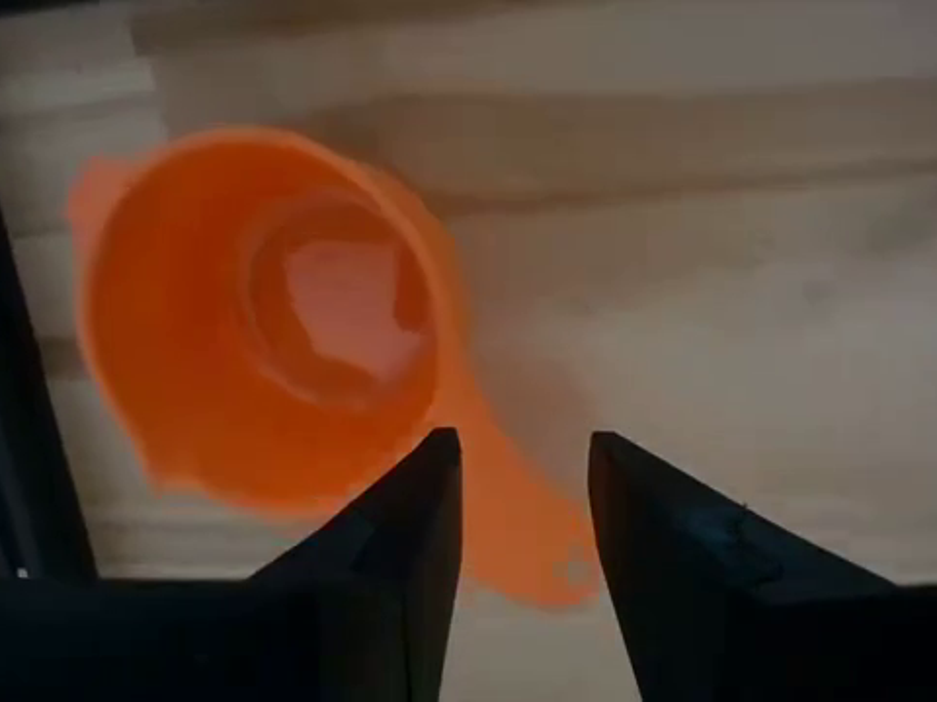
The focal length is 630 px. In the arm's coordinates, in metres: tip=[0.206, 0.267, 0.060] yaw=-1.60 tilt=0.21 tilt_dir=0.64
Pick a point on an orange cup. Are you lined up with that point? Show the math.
Orange cup: at (272, 303)
Where the gripper would land: (548, 377)
Offset right in the image ~ -0.081 m
Offset up in the image ~ 0.021 m
Image right, in the arm's axes = (cos(yaw), sin(yaw)) = (cos(-1.60), sin(-1.60)) = (-0.029, -1.000)
Image up, in the arm's axes = (-sin(yaw), cos(yaw)) = (1.000, -0.029)
Move = offset right * image right + offset up * image up = -0.081 * (-0.029, -1.000) + 0.021 * (1.000, -0.029) = (0.023, 0.080) m
New position = tip + move = (0.206, 0.267) + (0.023, 0.080) = (0.229, 0.347) m
Length of the move = sqrt(0.023**2 + 0.080**2) = 0.083 m
Lined up (within 0.02 m)? 0.083 >= 0.02, so no
